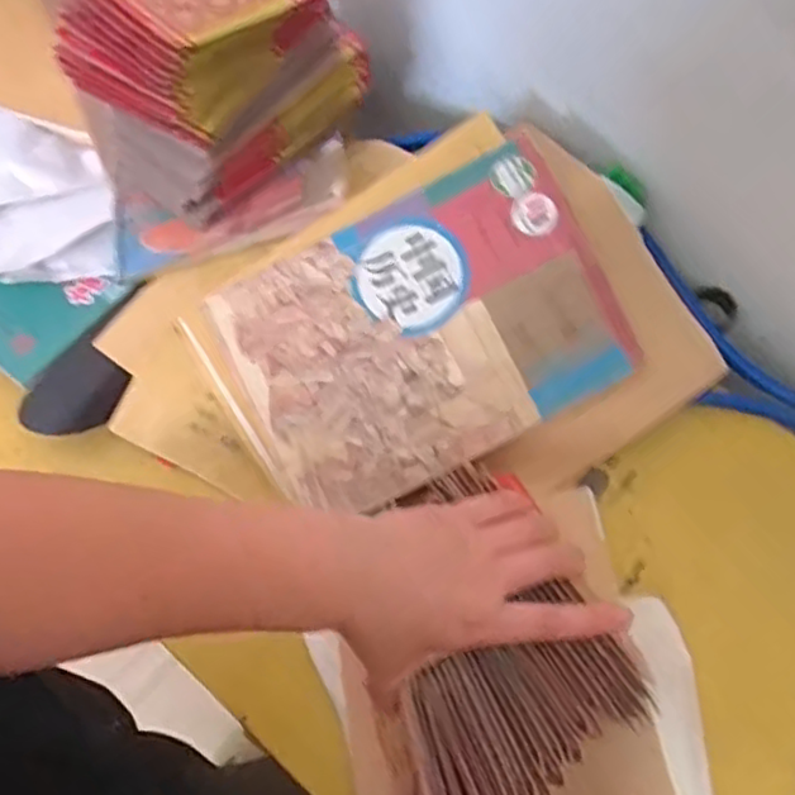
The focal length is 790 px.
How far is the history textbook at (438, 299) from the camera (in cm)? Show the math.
Opposite edges: (240, 426), (586, 240)
Real span ≈ 27.1 cm
Span in the image = √((586 - 240)² + (426 - 240)²) = 393 px
Distance = focal length × real span / span in the image = 790 × 27.1 / 393 = 54.5 cm
